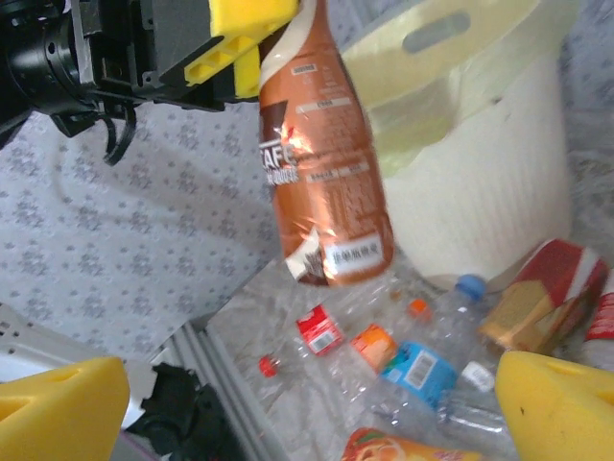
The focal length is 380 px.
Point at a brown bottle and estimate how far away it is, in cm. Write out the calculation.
Location: (321, 182)
Endpoints: (296, 53), (347, 283)
Size in the image = sqrt((347 - 296)^2 + (283 - 53)^2) = 236 px
Real size: about 10.7 cm
Depth = focal length * real size / size in the image = 380 * 10.7 / 236 = 17.2 cm
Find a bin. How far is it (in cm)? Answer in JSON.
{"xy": [480, 202], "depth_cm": 37.3}
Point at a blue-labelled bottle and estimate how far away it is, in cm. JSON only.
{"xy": [422, 370], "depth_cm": 38.0}
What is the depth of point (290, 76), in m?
0.168
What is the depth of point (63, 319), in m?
0.687
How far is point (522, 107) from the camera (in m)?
0.311
